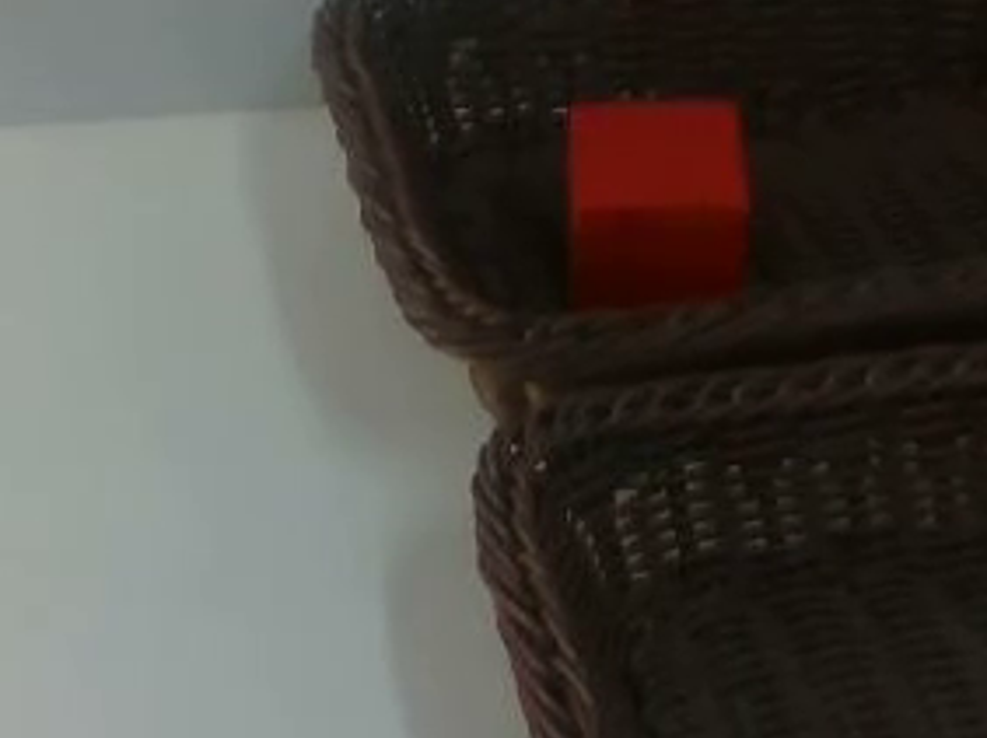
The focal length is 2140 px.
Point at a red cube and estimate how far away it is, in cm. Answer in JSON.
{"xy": [652, 197], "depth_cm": 60.3}
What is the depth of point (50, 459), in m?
0.62
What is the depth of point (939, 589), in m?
0.57
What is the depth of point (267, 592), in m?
0.59
